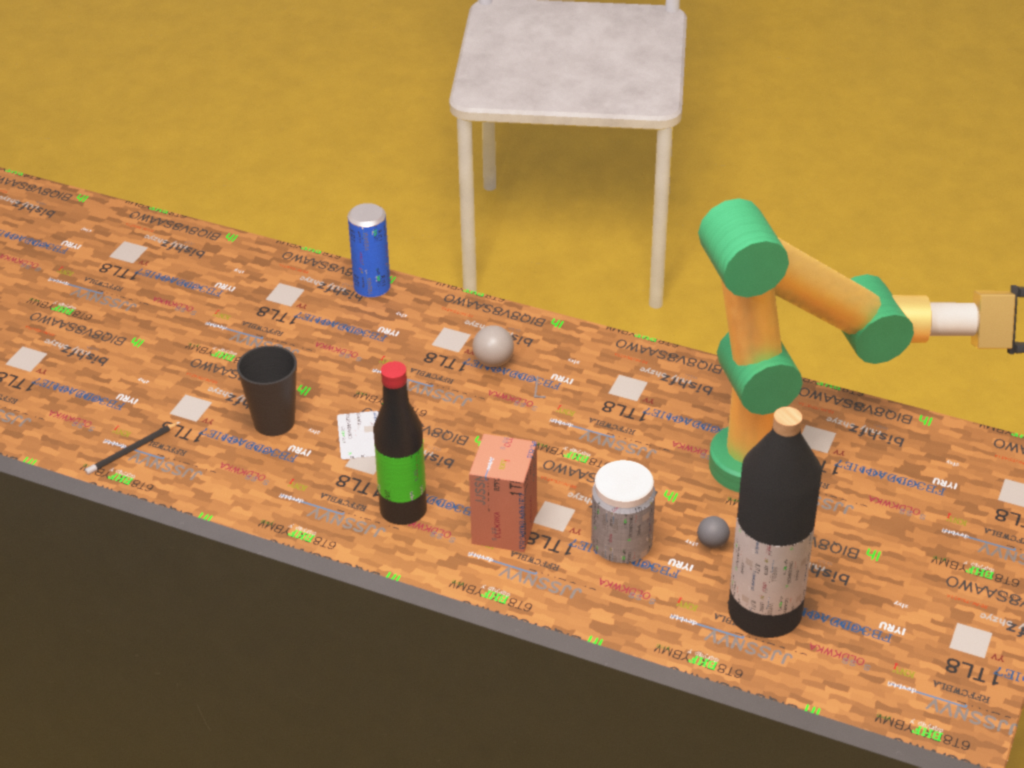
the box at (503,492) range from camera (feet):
7.3
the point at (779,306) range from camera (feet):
12.3
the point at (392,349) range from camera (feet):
8.4
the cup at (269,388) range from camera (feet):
7.8
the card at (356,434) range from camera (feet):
8.0
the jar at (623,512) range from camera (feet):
7.2
